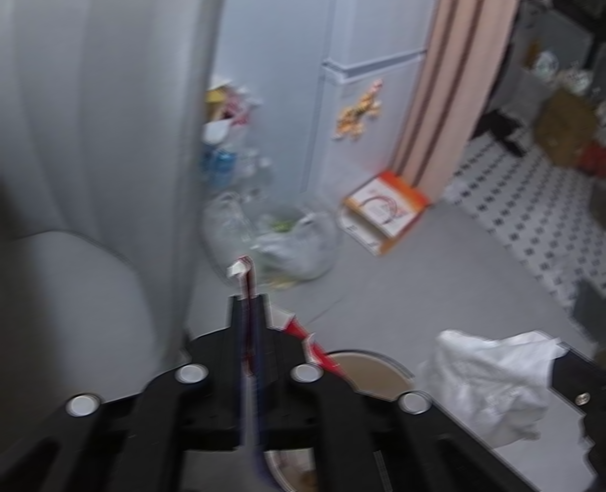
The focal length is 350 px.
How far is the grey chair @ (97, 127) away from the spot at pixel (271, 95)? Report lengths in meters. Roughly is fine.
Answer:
~0.63 m
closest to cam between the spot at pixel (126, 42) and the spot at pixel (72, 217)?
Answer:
the spot at pixel (126, 42)
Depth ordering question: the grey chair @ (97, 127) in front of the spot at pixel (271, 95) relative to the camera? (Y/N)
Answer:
Y
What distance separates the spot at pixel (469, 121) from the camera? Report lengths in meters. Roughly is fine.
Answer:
~0.98 m
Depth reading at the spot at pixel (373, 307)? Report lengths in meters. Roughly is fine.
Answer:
~1.02 m
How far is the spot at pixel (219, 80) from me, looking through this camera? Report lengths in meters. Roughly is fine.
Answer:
~0.98 m
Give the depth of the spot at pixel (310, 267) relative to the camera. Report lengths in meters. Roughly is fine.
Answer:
~0.91 m
